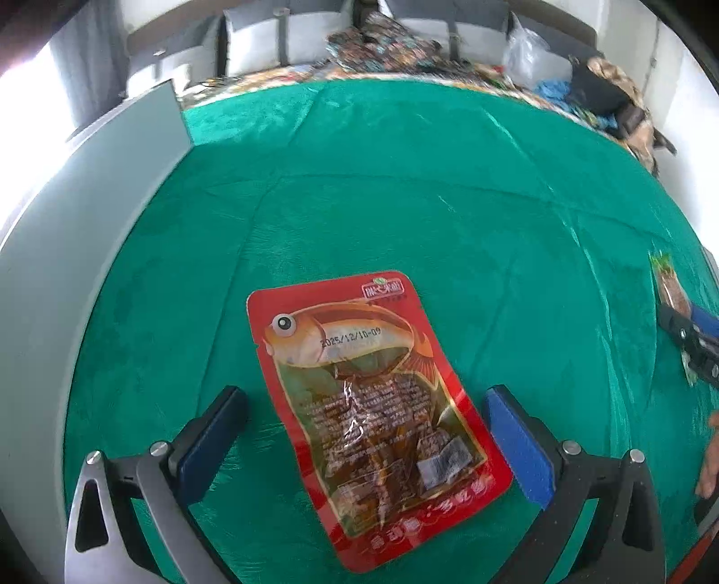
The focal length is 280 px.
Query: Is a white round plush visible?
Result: no
Query: Which object lies further away from the lens, the surface at <176, 201> or the surface at <565, 320>?
Result: surface at <176, 201>
Query: Does the photo show a red fish-snack packet?
Result: yes
